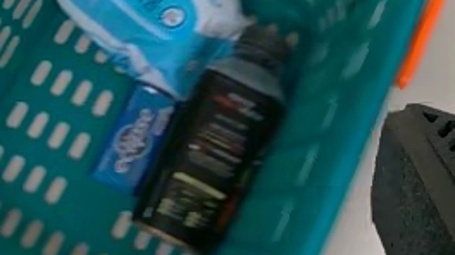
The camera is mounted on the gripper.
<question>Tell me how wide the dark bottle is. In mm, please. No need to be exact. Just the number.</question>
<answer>62</answer>
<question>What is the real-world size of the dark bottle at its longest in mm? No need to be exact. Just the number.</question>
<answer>163</answer>
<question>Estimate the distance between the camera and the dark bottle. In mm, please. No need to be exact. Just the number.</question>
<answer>448</answer>
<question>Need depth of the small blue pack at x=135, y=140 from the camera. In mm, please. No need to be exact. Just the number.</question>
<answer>491</answer>
